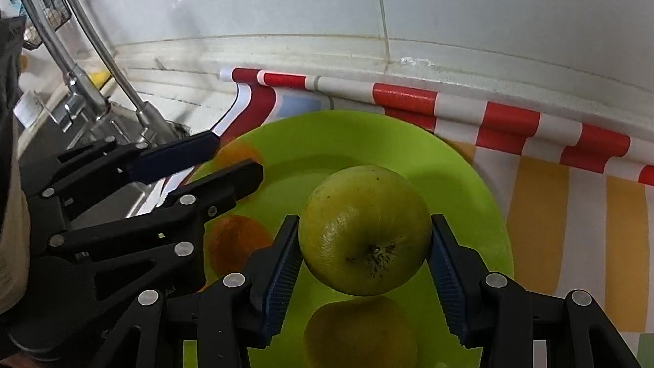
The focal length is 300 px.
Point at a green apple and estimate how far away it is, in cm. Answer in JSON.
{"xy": [365, 230], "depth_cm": 9.4}
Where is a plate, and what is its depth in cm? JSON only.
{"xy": [479, 196], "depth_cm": 15.7}
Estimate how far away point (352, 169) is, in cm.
11.0
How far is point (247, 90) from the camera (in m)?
0.280
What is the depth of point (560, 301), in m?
0.066
